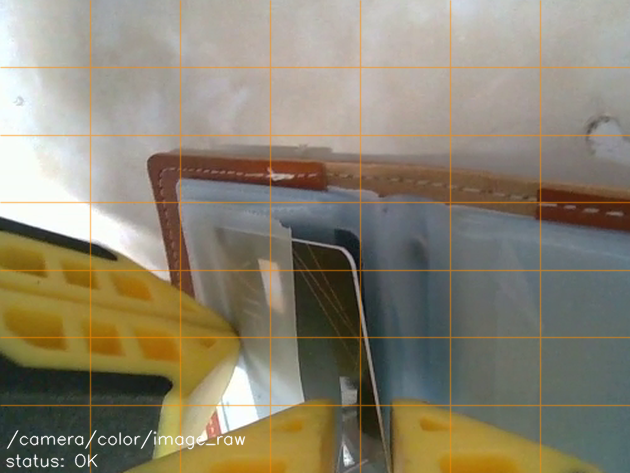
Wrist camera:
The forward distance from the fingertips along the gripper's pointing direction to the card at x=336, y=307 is 0.012 metres.
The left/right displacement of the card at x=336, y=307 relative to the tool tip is 0.005 metres left.
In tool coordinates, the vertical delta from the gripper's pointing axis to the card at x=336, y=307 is 0.018 metres up.
